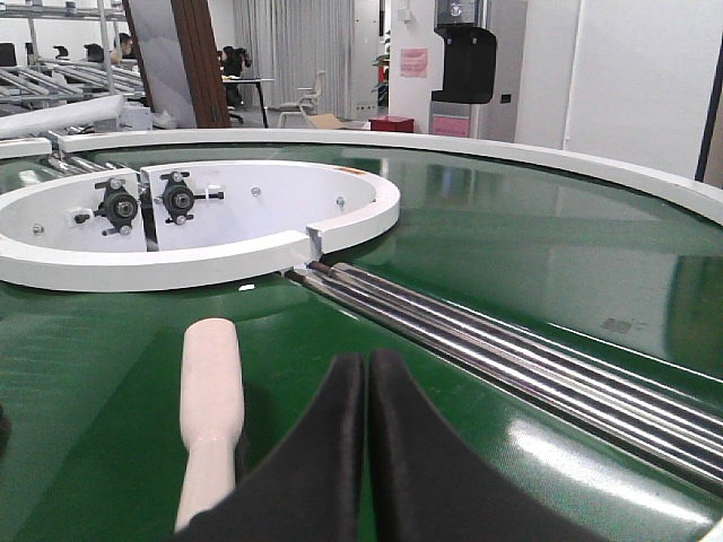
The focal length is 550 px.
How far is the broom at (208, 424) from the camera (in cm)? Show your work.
Real size ≈ 3.6 cm
Edge pixels: (179, 424), (243, 426)
Apparent size = √((243 − 179)² + (426 − 424)²) = 64 px
Distance from the camera = focal length × real size / apparent size = 550 × 3.6 / 64 = 30.9 cm
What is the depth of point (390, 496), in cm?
7.6
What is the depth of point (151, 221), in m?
1.10
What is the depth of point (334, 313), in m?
0.58
